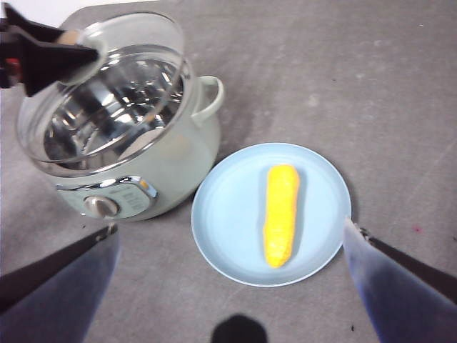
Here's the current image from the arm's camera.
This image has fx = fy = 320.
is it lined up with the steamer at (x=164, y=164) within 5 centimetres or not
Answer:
no
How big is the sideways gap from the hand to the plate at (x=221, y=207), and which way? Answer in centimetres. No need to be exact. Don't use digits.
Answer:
left: two centimetres
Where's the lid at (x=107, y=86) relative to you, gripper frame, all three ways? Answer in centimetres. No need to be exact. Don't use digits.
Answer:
left: nineteen centimetres, up: one centimetre and forward: forty centimetres
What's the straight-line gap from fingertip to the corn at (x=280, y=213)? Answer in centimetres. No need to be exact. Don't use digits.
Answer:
twenty-five centimetres
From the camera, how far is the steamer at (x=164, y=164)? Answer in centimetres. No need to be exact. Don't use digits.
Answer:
thirty-eight centimetres
